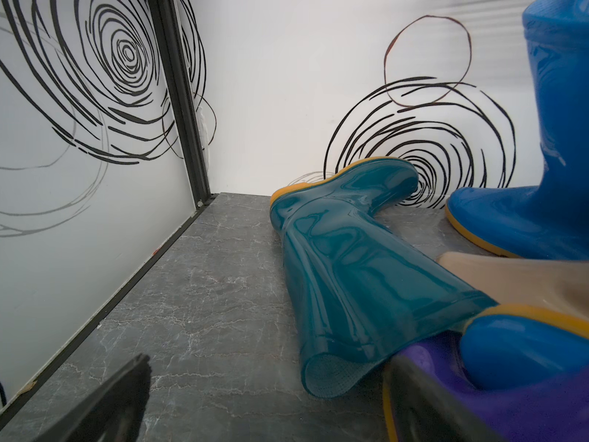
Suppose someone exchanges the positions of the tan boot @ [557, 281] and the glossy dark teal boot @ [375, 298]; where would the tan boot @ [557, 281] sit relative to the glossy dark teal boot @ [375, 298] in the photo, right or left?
left
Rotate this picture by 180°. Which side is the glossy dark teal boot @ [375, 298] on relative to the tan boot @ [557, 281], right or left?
right
